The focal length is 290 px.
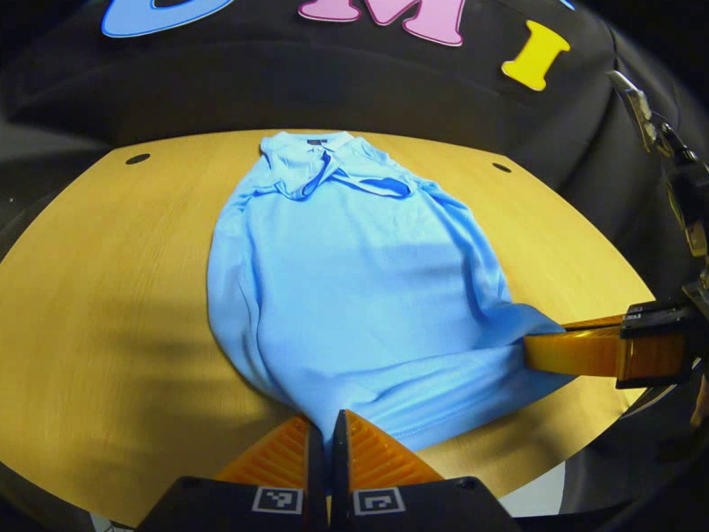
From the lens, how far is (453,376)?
0.160 meters

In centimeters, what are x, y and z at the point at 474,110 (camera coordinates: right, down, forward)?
(30.8, -44.7, 57.9)

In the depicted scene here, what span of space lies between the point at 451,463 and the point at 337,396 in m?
0.094

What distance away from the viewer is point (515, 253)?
1.046 feet

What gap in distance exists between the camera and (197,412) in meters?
0.133

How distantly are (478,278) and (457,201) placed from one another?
146mm

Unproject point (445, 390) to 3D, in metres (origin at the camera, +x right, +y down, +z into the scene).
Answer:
(0.057, 0.085, 0.153)

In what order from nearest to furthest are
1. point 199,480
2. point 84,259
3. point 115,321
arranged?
point 199,480
point 115,321
point 84,259

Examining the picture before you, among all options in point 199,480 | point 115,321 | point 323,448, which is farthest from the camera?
point 115,321

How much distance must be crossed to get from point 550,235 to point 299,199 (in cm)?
38.6

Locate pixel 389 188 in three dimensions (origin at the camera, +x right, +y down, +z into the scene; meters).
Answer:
(0.048, -0.117, 0.366)

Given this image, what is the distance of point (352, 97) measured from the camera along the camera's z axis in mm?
522

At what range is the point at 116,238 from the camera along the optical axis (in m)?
0.235

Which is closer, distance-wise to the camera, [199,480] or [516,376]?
[199,480]

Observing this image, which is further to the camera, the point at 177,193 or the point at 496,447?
the point at 177,193

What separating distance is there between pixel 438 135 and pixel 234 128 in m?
0.485

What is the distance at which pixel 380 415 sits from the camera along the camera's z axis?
136 millimetres

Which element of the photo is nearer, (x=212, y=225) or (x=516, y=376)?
(x=516, y=376)

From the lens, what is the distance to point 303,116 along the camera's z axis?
0.547 meters

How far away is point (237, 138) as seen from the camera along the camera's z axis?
0.498 m

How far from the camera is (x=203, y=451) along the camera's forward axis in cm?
11.4

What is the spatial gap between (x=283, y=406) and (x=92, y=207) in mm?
406

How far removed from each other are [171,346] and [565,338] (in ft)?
0.876
